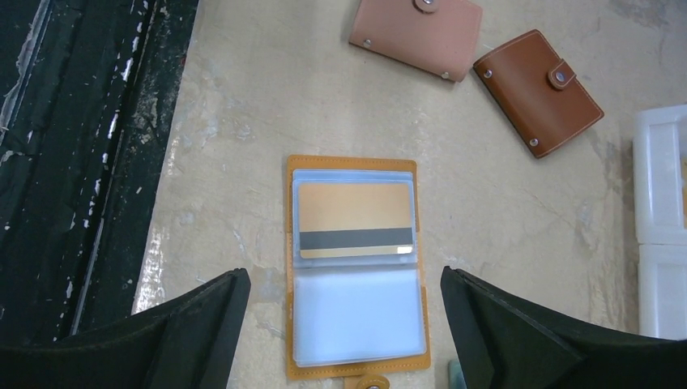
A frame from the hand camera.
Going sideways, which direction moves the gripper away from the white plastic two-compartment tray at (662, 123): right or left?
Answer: Left.
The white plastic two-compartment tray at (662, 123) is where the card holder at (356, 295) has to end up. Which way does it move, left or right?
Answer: Right.
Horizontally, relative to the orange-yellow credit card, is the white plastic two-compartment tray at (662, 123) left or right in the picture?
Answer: Right.
